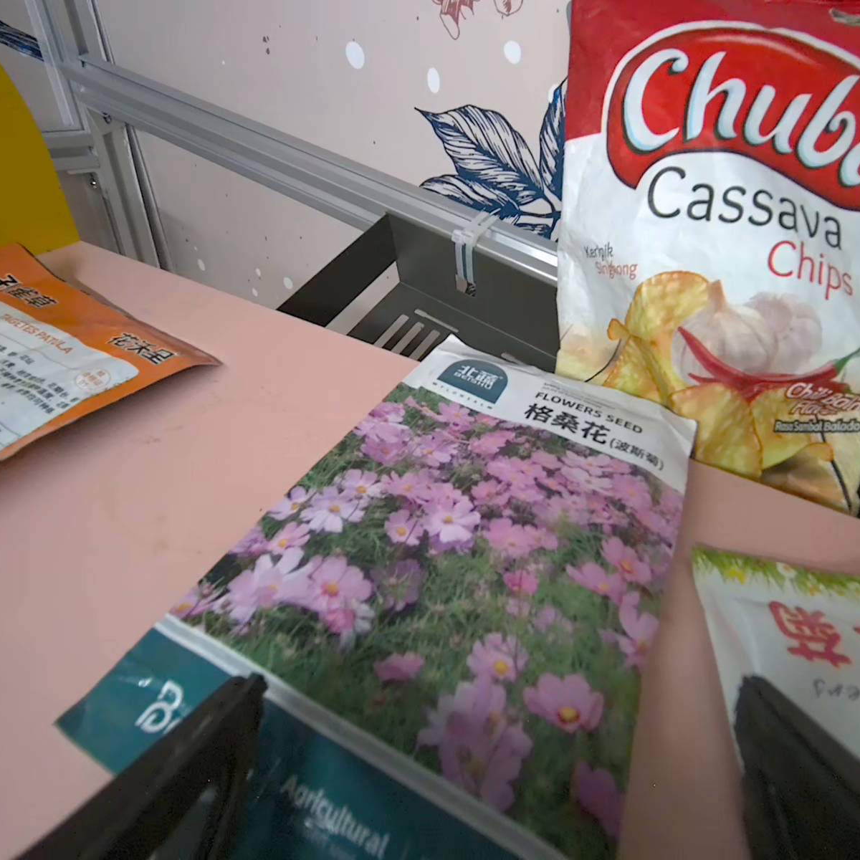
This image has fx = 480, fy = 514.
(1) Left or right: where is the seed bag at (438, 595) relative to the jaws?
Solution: left
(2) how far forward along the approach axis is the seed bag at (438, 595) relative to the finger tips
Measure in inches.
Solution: 1.2
